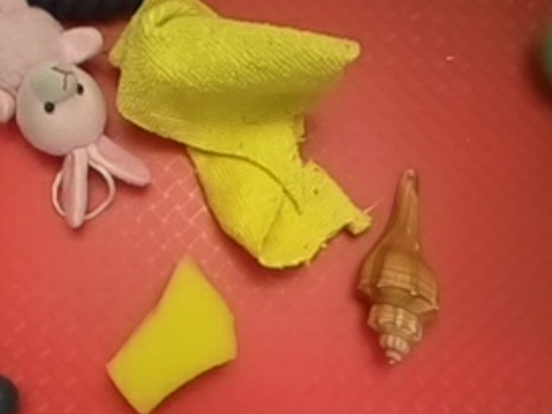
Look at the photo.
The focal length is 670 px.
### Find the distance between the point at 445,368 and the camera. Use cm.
29 cm

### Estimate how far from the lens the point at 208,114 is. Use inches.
11 in

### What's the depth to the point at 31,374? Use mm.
270 mm

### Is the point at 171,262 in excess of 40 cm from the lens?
No

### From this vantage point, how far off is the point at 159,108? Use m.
0.27 m

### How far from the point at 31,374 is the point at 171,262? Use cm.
8 cm

